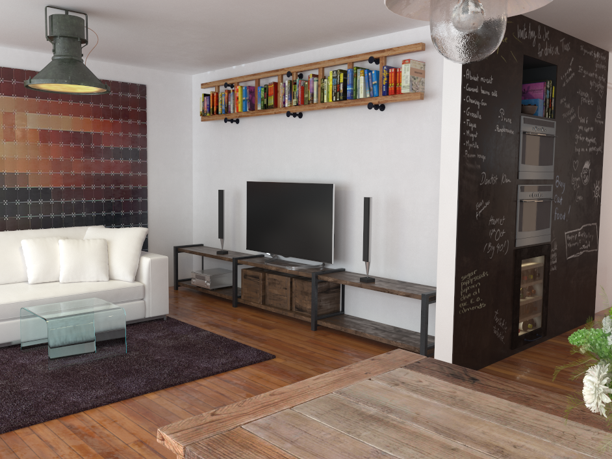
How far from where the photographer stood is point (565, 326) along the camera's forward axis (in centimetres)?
503

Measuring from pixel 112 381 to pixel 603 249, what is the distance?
15.7 feet

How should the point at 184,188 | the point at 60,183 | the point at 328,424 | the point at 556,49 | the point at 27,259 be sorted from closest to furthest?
the point at 328,424, the point at 556,49, the point at 27,259, the point at 60,183, the point at 184,188

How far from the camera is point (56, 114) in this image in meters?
5.79

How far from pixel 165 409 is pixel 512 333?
2.58m

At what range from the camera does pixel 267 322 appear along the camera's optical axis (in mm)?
5256

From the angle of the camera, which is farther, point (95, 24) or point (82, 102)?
point (82, 102)

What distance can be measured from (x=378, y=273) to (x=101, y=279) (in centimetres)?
237

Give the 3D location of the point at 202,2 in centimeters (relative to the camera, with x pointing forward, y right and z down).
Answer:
(391, -71, -154)

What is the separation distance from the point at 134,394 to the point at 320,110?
290cm

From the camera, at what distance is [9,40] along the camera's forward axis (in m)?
5.14

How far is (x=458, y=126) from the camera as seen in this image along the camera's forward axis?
367 cm

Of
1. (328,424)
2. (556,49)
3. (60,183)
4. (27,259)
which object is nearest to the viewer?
(328,424)

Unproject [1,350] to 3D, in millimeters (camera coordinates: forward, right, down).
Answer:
(4306, -2260, 894)

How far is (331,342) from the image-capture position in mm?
4653

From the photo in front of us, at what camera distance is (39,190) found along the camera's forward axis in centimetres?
575

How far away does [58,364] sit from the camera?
3932 mm

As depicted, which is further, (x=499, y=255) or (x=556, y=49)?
(x=556, y=49)

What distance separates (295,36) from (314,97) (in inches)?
22.5

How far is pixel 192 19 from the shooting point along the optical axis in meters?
4.33

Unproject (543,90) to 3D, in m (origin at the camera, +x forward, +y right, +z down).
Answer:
(4.49, 1.86, -1.09)

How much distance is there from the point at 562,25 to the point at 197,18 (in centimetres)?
277

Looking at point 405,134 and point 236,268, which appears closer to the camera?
point 405,134
